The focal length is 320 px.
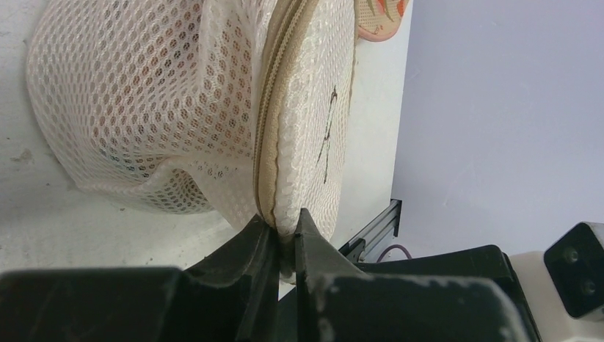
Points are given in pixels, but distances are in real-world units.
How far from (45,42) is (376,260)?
2.183ft

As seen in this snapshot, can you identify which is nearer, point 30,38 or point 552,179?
point 30,38

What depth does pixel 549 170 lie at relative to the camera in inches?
22.42

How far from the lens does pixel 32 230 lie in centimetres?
16.1

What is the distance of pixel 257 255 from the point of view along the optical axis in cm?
8.6

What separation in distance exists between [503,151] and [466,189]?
10.1cm

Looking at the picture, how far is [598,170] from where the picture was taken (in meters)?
0.532

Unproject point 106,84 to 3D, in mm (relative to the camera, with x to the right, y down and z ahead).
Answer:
(-86, -38, 138)

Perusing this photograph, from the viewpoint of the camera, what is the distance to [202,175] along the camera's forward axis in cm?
14.2

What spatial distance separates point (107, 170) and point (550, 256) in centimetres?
25.2

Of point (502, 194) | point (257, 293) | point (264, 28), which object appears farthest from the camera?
point (502, 194)

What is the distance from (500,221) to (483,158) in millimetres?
130

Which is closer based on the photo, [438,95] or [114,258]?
[114,258]

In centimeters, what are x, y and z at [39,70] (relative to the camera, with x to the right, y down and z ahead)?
(-12.3, -4.7, 14.6)

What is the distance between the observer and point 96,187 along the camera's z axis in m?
0.164

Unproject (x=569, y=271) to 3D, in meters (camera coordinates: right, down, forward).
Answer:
(0.147, 0.056, 0.174)

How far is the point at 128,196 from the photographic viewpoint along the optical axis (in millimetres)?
161

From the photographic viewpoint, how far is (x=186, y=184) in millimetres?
157

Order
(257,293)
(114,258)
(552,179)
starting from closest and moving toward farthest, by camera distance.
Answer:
(257,293) < (114,258) < (552,179)

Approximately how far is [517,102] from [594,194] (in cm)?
20.0

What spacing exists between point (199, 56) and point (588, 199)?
0.687m

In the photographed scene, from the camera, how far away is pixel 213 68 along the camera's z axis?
0.119 m
